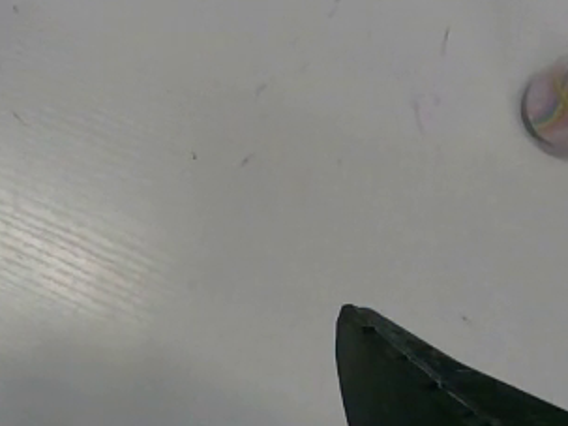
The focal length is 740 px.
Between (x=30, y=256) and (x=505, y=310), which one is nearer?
(x=30, y=256)

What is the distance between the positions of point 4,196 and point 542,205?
286mm

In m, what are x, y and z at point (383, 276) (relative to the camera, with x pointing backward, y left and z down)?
(-0.394, -0.050, 0.033)

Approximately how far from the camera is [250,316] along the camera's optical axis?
371 millimetres

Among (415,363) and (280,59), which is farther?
(280,59)

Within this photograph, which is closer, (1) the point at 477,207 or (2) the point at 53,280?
(2) the point at 53,280

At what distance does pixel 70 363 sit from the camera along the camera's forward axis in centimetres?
34.2

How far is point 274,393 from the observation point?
36.9 centimetres

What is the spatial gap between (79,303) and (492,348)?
0.709 ft

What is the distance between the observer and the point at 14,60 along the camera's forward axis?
1.163 ft

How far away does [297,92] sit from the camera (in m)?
0.395

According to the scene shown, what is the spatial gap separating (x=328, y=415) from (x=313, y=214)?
0.334ft

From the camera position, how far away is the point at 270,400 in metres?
0.368

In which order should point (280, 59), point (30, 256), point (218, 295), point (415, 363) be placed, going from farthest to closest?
point (280, 59), point (218, 295), point (30, 256), point (415, 363)

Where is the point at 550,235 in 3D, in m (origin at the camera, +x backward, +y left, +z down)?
(-0.425, -0.142, 0.013)

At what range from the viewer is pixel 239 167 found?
380 millimetres

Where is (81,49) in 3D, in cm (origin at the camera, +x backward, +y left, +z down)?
(-36.5, 10.3, -8.3)

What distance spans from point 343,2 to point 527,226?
15.6 centimetres

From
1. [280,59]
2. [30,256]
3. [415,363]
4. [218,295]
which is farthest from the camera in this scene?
[280,59]

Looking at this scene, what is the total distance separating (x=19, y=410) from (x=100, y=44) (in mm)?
186

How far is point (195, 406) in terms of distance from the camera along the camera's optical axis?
14.03 inches

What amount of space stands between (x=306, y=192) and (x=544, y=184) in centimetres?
13.5

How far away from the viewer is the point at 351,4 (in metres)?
0.411
